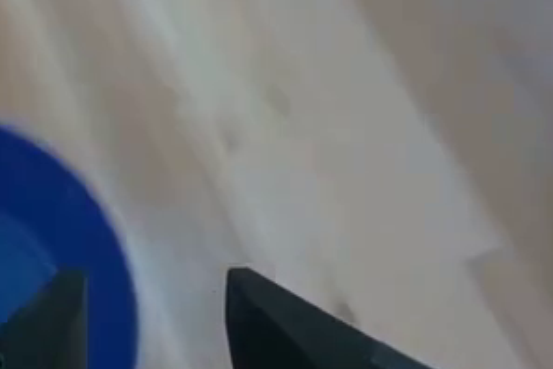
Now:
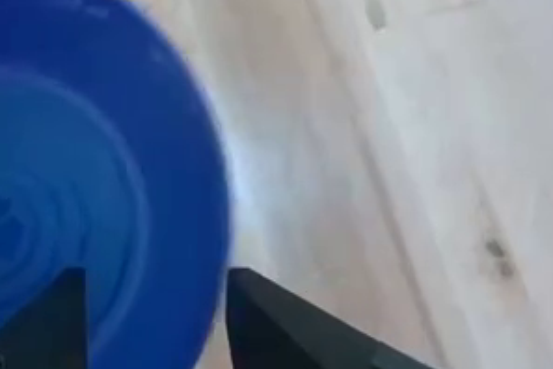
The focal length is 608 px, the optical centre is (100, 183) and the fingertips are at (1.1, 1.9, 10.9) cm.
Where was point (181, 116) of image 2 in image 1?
[92, 230]
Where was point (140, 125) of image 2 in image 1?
[60, 240]
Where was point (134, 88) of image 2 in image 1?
[54, 211]
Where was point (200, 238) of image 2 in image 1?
[113, 330]
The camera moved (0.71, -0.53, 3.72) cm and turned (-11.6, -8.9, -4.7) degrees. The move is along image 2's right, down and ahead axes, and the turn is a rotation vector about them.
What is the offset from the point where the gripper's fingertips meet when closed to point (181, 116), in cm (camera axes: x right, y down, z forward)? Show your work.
In image 1: (92, 230)
Lens distortion: small
With the camera's turn undone = (92, 230) rotated by (11.6, 8.9, 4.7) degrees = (189, 109)
Parallax in x = 189 - 181 = 8 px, too small to triangulate
Estimated depth ≈ 14.0 cm
Right of the camera = (x - centre x) · depth / focal length = (181 - 100) · 14.0 / 608 = 1.9 cm
Down from the camera = (y - centre y) · depth / focal length = (116 - 183) · 14.0 / 608 = -1.5 cm
Offset = (right, down, depth) - fingertips = (1.9, -1.5, 14.0) - (1.1, 1.9, 10.9) = (0.8, -3.4, 3.1) cm
Would closing now pinch that exact spot? no
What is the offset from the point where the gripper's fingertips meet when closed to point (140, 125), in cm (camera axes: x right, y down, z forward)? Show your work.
In image 1: (60, 240)
Lens distortion: small
With the camera's turn undone = (60, 240) rotated by (11.6, 8.9, 4.7) degrees = (155, 117)
Parallax in x = 155 - 140 = 15 px
Pixels from centre = 155 - 100 = 55 px
Depth = (focal length · move right - pixels from centre · move ahead) / parallax = (608 · 0.71 - 55 · 3.72) / 15 = (431.68 - 204.6) / 15 = 227.08 / 15 = 15.1 cm
Right of the camera = (x - centre x) · depth / focal length = (140 - 100) · 15.1 / 608 = 1.0 cm
Down from the camera = (y - centre y) · depth / focal length = (125 - 183) · 15.1 / 608 = -1.4 cm
Offset = (right, down, depth) - fingertips = (1.0, -1.4, 15.1) - (1.1, 1.9, 10.9) = (-0.1, -3.3, 4.2) cm
Would closing now pinch that exact spot? no
